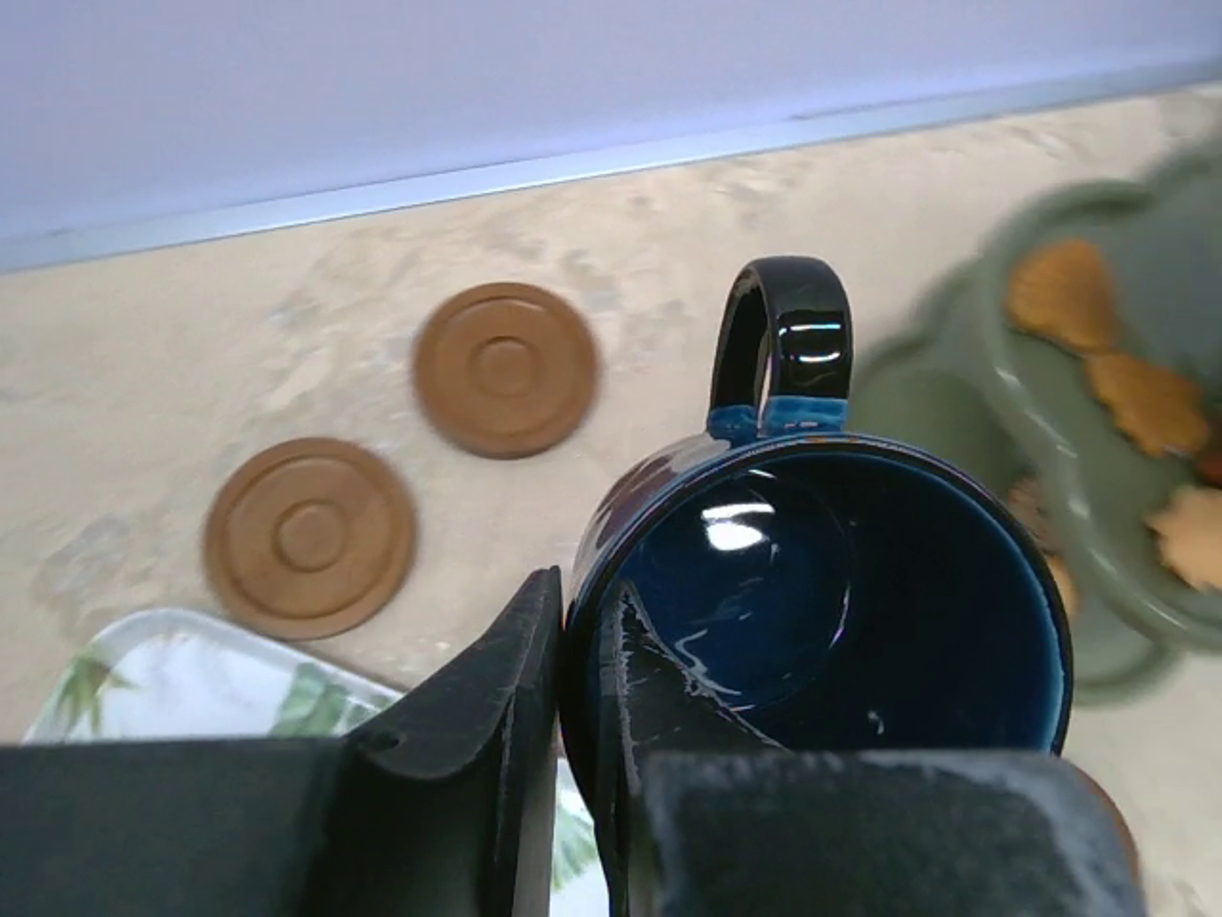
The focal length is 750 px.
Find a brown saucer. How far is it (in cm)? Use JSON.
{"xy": [312, 526], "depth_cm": 40.0}
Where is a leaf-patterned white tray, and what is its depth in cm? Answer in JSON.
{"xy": [167, 673], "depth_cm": 37.3}
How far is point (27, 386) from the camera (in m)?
0.41
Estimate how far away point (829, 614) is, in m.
0.18
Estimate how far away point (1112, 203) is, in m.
0.34
